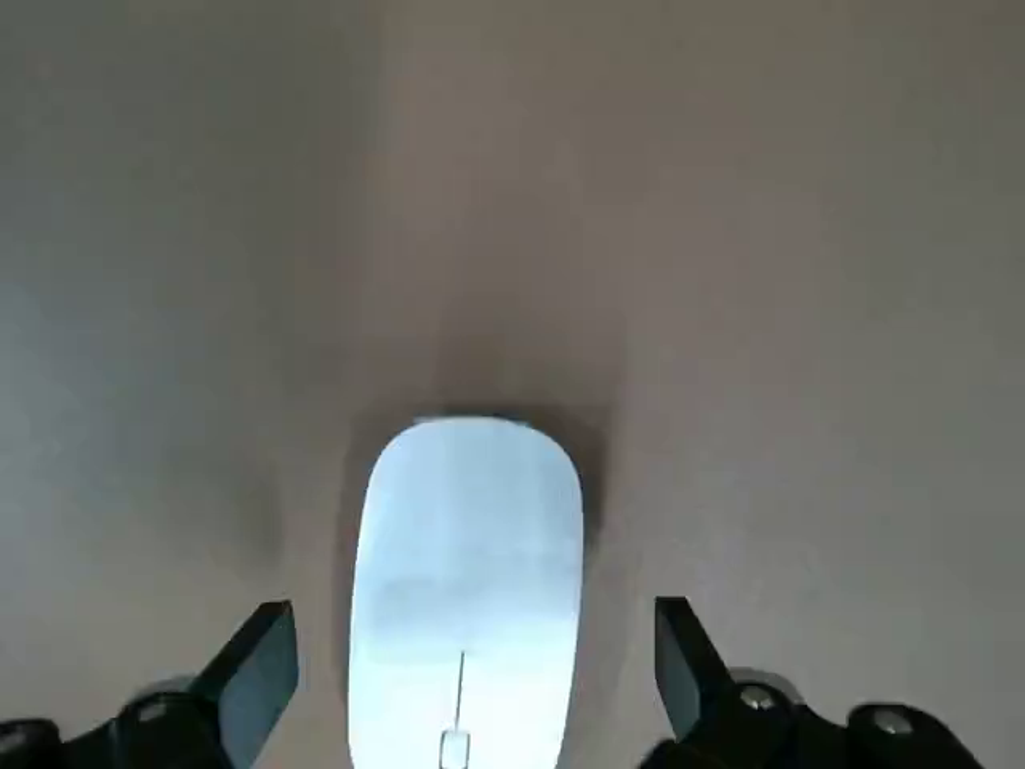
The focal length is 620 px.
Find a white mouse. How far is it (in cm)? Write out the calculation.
Location: (465, 625)
Edge pixels: (354, 589), (581, 599)
Apparent span = √((581 - 354)² + (599 - 589)²) = 227 px
Physical span ≈ 5.8 cm
Distance from the camera = focal length · physical span / apparent span = 620 · 5.8 / 227 = 15.8 cm
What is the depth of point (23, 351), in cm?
16.2
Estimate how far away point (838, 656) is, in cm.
17.9
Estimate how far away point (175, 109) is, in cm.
15.7
